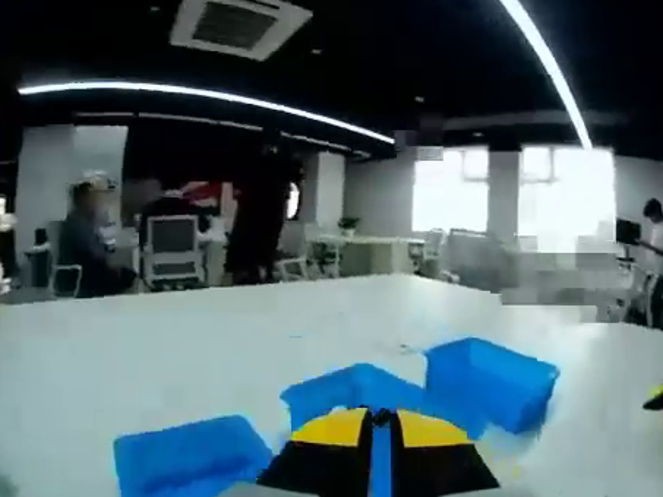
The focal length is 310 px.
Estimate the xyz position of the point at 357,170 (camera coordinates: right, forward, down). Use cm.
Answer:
(47.6, 571.3, -148.7)

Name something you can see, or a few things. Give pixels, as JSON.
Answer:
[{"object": "white table", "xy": [85, 376]}]

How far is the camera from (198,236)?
250.0cm

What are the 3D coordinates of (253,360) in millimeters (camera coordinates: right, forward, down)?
(-125, 452, 172)

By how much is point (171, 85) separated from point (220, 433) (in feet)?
12.149

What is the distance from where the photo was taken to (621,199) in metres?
2.798

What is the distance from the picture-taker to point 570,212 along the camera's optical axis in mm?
3396

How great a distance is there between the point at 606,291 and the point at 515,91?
8.207ft

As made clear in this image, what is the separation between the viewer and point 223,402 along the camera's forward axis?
12.79 inches

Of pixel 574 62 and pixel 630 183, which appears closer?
pixel 574 62

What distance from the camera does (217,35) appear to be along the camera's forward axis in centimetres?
193.5

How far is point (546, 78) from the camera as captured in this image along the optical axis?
7.534ft

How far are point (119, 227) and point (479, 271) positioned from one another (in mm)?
3749

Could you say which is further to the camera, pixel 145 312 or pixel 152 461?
pixel 145 312

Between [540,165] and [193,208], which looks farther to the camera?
[540,165]

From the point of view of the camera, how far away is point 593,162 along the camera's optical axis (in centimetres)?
310.2

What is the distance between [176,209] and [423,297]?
2.138m

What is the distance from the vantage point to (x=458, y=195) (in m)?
4.696
